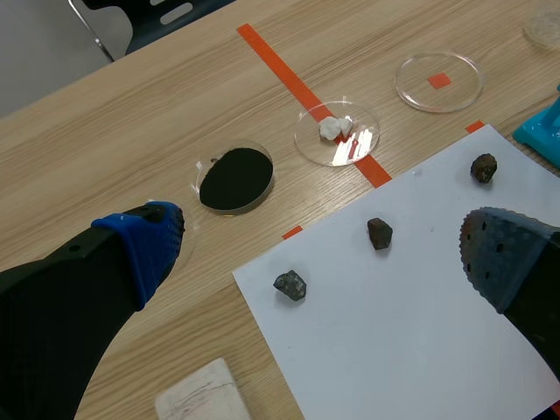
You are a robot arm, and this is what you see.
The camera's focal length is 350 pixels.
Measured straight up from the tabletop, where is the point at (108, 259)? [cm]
Approximately 22.4 centimetres.
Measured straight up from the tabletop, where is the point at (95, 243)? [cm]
Approximately 22.8 centimetres.
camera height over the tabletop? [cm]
Approximately 29.4 centimetres.
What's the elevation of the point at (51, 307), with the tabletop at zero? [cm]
Approximately 23.6 centimetres.
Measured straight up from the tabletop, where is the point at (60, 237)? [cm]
Approximately 0.0 centimetres.
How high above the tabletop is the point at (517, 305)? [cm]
Approximately 20.2 centimetres.
